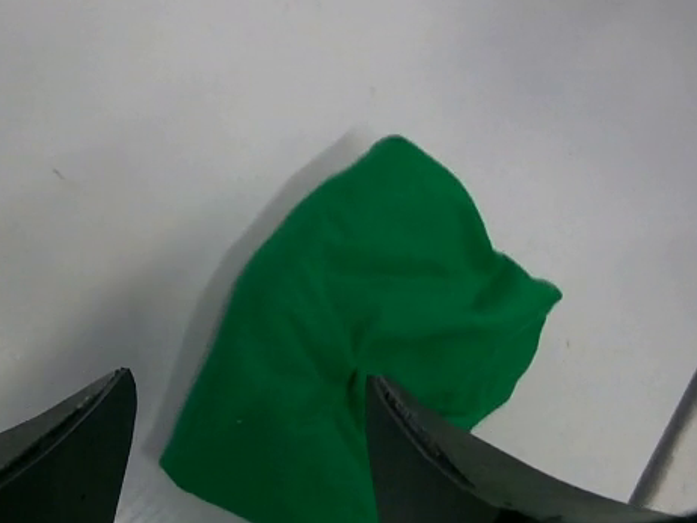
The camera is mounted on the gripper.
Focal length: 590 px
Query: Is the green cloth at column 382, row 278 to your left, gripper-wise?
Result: No.
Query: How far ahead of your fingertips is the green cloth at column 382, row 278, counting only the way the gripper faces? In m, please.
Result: 0.11 m.
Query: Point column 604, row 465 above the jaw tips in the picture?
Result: No.
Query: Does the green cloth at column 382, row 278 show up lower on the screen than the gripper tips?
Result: No.
